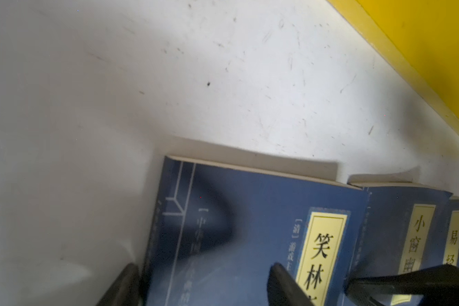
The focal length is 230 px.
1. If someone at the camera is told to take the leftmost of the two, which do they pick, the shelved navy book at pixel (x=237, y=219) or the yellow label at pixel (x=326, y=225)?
the shelved navy book
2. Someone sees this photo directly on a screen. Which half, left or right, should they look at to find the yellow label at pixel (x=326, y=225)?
right
